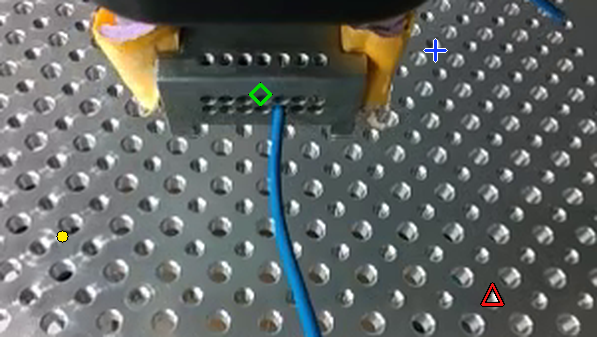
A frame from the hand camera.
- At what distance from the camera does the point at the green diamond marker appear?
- around 128 mm
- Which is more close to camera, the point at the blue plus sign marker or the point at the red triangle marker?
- the point at the red triangle marker
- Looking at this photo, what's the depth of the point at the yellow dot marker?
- around 236 mm
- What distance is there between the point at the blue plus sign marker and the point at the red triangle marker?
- around 133 mm
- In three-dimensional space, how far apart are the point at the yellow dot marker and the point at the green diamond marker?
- around 145 mm
